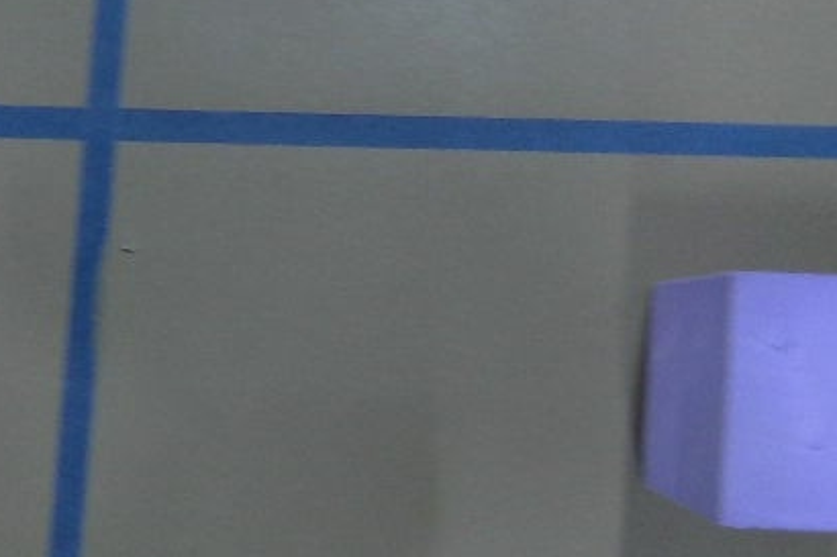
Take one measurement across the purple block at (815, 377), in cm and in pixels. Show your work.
Physical size ≈ 5.9 cm
Edges: (810, 530), (819, 275)
Size in pixels = √((819 − 810)² + (530 − 275)²) = 255 px
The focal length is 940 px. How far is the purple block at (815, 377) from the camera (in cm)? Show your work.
Distance from the camera = focal length × physical size ÷ size in pixels = 940 × 5.9 ÷ 255 = 21.7 cm
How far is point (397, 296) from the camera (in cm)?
28.1
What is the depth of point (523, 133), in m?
0.282
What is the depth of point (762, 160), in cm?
28.1
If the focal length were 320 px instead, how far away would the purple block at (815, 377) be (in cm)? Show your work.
Distance from the camera = focal length × physical size ÷ size in pixels = 320 × 5.9 ÷ 255 = 7.4 cm
